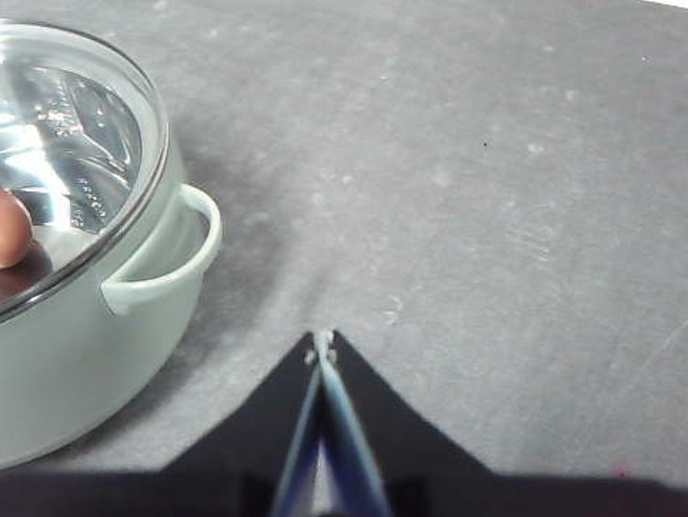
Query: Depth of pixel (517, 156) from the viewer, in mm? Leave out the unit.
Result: 526
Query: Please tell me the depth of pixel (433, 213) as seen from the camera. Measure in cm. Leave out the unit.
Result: 48.6
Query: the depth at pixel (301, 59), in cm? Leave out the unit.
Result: 60.4
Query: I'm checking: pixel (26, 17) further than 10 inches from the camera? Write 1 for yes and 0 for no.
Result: 1
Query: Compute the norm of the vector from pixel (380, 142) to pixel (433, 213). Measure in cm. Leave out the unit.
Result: 8.8
